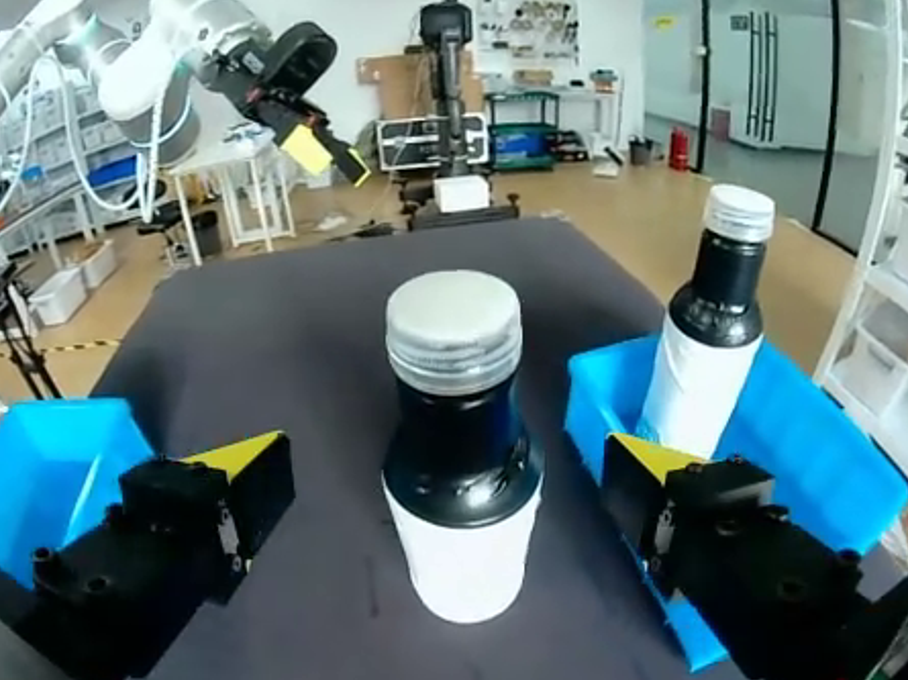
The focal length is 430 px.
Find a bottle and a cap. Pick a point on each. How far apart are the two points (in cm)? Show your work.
Bottle: pixel (709, 344), depth ~ 20.6 cm
Cap: pixel (451, 321), depth ~ 11.5 cm
Offset in the image plane ~ 13.6 cm
Depth offset = 20.6 - 11.5 = 9.1 cm
Straight-line distance = sqrt(offset in the image plane**2 + depth offset**2) = sqrt(13.6**2 + 9.1**2) = 16.4 cm
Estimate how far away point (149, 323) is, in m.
0.465
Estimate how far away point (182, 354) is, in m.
0.411
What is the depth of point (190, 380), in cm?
37.4
